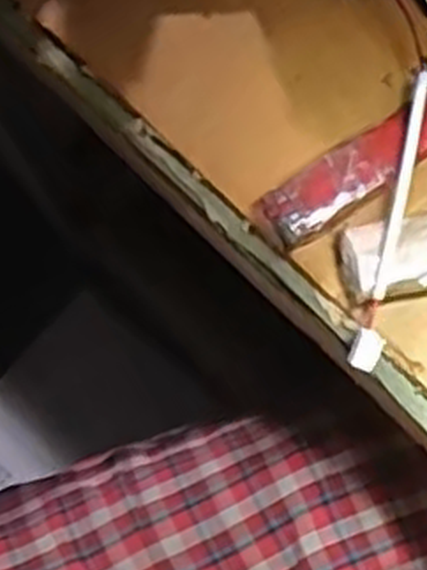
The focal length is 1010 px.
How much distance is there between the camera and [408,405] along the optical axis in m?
0.376

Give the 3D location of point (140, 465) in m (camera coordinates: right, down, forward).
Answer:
(-0.037, 0.092, 0.514)

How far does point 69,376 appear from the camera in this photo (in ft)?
3.808

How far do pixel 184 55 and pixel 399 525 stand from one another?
232 mm

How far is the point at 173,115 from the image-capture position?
1.377 feet

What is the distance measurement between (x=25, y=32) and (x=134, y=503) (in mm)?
223

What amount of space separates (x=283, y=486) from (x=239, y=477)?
0.077 feet

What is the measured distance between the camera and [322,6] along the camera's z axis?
430 mm

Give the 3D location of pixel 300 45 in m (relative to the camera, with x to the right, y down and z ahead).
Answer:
(0.037, -0.100, 0.425)

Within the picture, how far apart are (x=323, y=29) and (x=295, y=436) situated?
7.67 inches

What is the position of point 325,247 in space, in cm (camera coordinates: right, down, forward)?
(4.3, -1.4, 38.8)

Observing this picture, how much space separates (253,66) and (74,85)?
0.075 metres

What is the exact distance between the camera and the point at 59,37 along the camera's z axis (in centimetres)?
43.1

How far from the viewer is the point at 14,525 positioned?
1.659 feet

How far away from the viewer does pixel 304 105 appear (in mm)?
412

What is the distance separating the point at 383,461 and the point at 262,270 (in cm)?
13.0

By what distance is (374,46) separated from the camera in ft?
1.366

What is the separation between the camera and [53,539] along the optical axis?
0.489m
